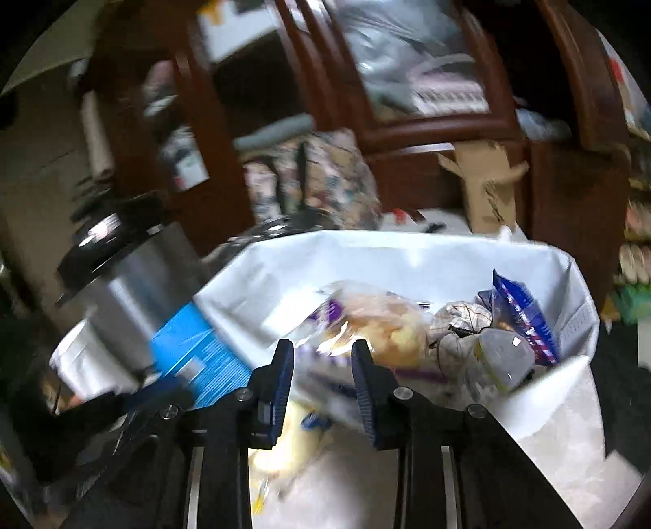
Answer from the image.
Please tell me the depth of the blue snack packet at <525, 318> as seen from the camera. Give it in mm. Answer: Somewhere near 116 millimetres.
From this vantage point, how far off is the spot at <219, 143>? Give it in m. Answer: I'd estimate 0.603 metres.
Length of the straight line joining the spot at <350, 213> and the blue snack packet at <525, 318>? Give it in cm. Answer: I'd say 36.1 centimetres.
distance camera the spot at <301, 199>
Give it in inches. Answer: The camera is 19.2 inches from the spot at <301, 199>.
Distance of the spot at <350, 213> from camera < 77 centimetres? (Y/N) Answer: Y
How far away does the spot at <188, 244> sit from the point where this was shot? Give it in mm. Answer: Maybe 348 millimetres.
